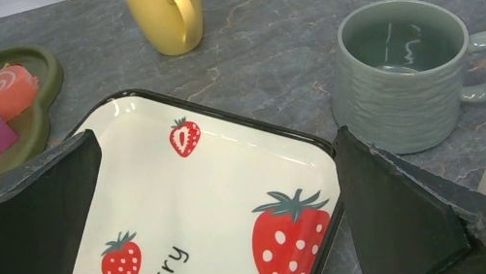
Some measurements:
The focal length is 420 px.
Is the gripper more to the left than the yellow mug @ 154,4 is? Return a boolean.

false

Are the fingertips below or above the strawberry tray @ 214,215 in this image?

above

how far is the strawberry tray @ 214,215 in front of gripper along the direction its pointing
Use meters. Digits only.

0.053

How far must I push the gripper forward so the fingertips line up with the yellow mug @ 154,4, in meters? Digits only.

0.256

